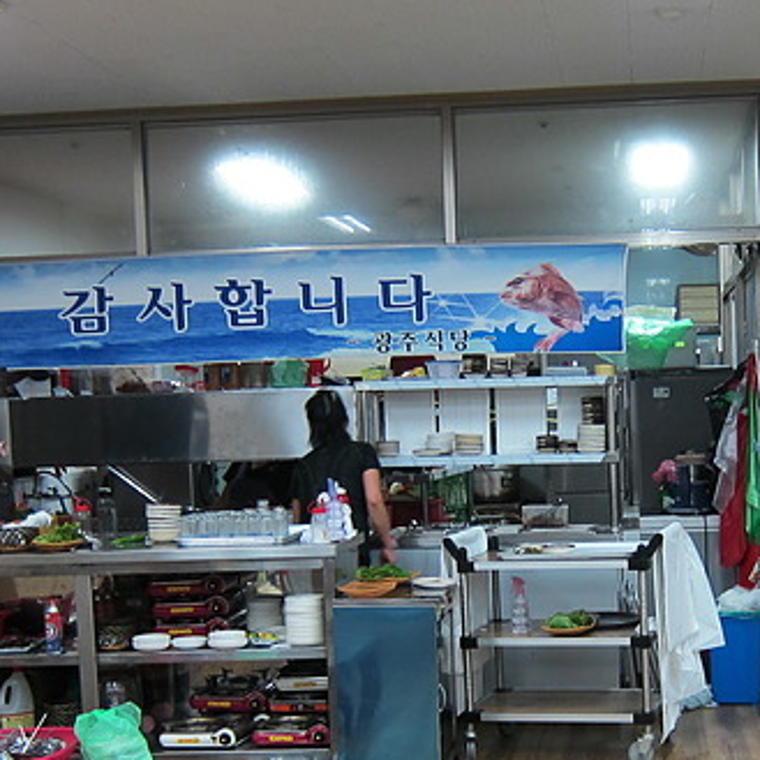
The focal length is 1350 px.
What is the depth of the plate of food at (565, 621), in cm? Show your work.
Opposite edges: (541, 625), (596, 622)
Actual size ≈ 24.9 cm
Size in the image = sqrt((596 - 541)^2 + (625 - 622)^2) = 55 px
Distance from the camera = focal length * actual size / size in the image = 1350 * 24.9 / 55 = 611.2 cm
